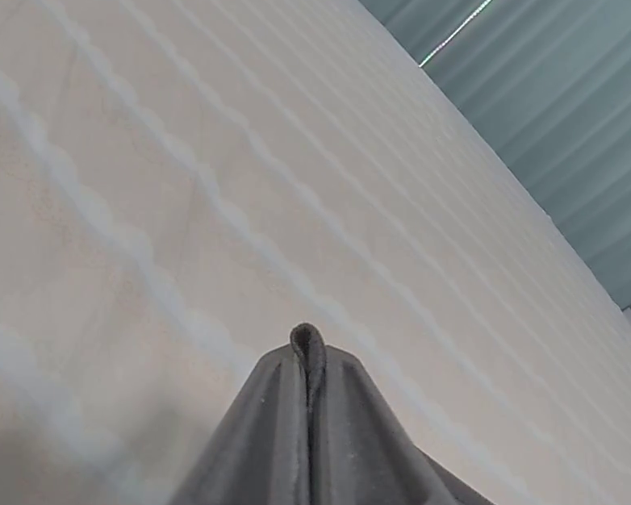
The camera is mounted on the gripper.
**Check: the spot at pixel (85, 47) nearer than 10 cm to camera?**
no

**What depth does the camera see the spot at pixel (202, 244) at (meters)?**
Looks like 0.236 m.

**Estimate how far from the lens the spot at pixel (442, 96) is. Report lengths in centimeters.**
It's 105.0 cm away.

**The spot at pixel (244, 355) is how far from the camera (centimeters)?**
21.8 cm from the camera.

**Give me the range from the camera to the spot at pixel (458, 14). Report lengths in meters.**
The depth is 1.221 m.

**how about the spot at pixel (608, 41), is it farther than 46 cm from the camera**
yes

